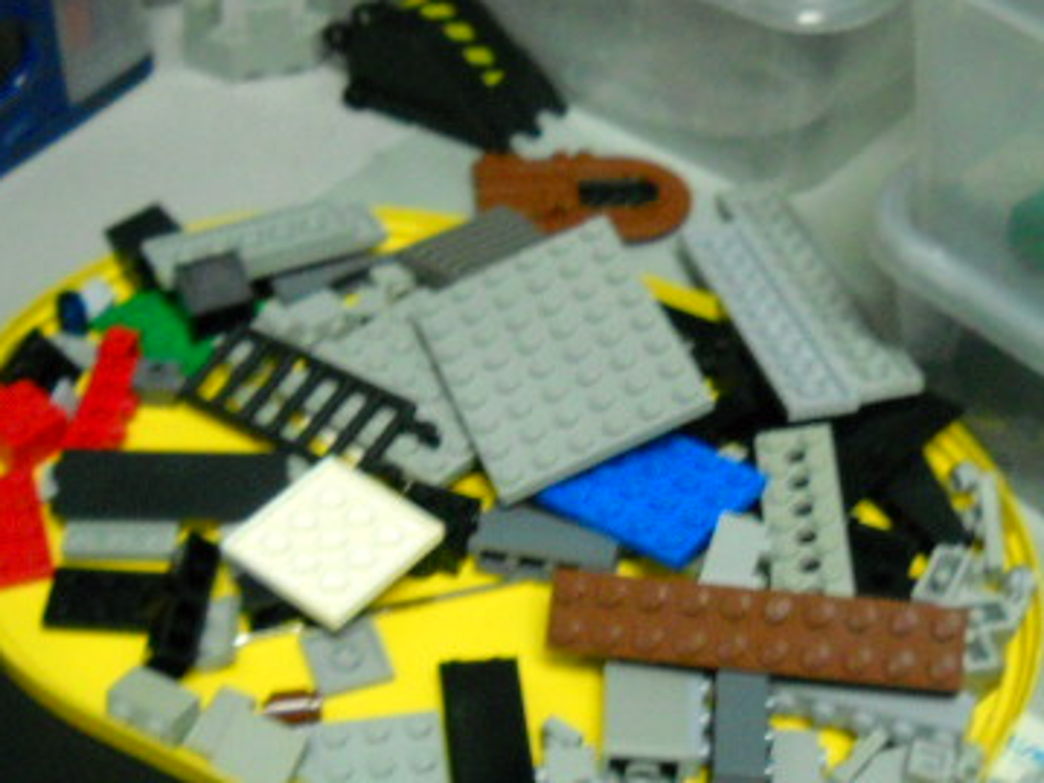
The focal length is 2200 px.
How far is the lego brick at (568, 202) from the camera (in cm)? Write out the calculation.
Endpoints: (472, 179), (693, 206)
Physical size: about 5.3 cm
Apparent size = sqrt((693 - 472)^2 + (206 - 179)^2) = 223 px
Depth = focal length * physical size / apparent size = 2200 * 5.3 / 223 = 52.3 cm
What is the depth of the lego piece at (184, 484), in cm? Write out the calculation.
Endpoints: (50, 477), (290, 481)
Physical size: about 5.0 cm
Apparent size = sqrt((290 - 50)^2 + (481 - 477)^2) = 240 px
Depth = focal length * physical size / apparent size = 2200 * 5.0 / 240 = 45.8 cm
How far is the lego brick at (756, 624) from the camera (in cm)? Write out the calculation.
Endpoints: (548, 610), (965, 653)
Physical size: about 8.2 cm
Apparent size = sqrt((965 - 548)^2 + (653 - 610)^2) = 419 px
Depth = focal length * physical size / apparent size = 2200 * 8.2 / 419 = 43.1 cm
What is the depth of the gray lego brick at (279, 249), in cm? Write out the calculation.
Endpoints: (151, 274), (380, 219)
Physical size: about 5.4 cm
Apparent size = sqrt((380 - 151)^2 + (274 - 219)^2) = 236 px
Depth = focal length * physical size / apparent size = 2200 * 5.4 / 236 = 50.3 cm
